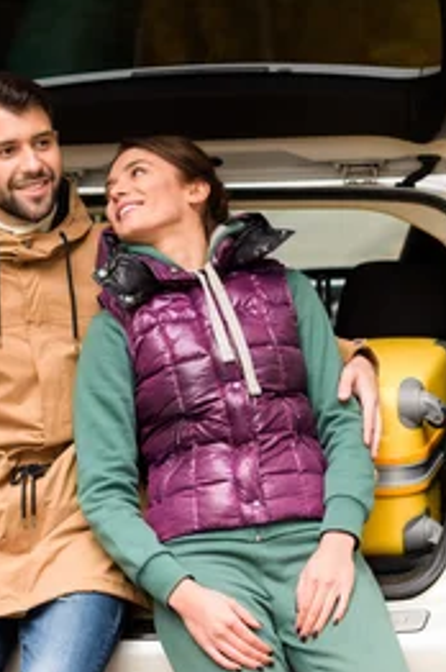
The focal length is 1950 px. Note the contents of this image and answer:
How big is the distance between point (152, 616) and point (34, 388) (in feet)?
1.77

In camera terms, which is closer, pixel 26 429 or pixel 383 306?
pixel 26 429

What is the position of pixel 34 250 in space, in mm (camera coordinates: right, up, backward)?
(-399, 181, -4146)

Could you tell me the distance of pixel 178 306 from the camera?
405cm

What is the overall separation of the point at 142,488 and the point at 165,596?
48cm

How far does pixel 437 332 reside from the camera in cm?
490

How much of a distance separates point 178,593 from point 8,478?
0.50 m

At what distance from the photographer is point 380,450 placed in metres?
4.15

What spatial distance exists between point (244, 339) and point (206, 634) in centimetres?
67

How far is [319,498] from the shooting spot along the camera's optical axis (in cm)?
397

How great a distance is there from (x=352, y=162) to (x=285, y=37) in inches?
13.8

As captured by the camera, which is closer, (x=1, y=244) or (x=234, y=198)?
(x=1, y=244)

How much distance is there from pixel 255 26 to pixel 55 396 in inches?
48.1

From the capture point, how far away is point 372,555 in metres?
4.12

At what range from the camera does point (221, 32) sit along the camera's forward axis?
4.82 meters

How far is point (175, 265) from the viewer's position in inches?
162

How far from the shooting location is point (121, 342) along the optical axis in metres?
4.02

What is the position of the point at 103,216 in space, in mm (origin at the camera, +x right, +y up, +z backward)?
(-302, 302, -4966)

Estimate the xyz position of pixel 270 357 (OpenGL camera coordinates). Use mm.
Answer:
(99, -45, -4047)

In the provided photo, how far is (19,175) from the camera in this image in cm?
415

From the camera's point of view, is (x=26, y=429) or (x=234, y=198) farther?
(x=234, y=198)
